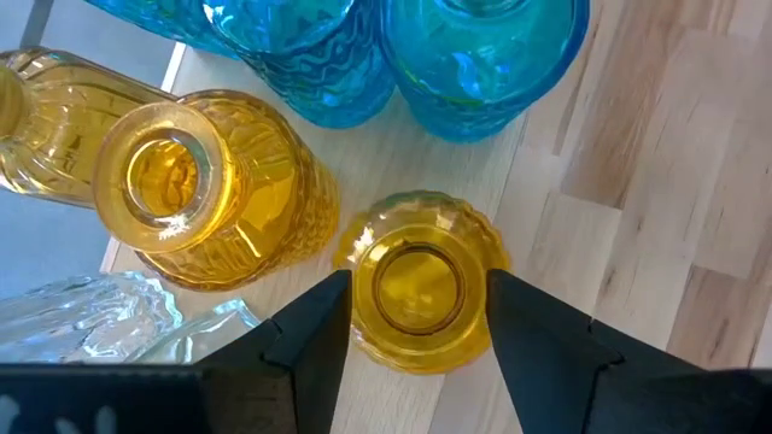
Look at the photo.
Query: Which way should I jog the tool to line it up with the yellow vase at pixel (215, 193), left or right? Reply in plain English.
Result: For the yellow vase at pixel (215, 193), it's left.
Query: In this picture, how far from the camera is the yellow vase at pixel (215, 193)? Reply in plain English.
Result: I'd estimate 11 cm.
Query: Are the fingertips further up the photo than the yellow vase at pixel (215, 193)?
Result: No.
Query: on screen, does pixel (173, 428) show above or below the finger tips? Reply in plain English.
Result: Pixel (173, 428) appears below the finger tips in the 2D image.
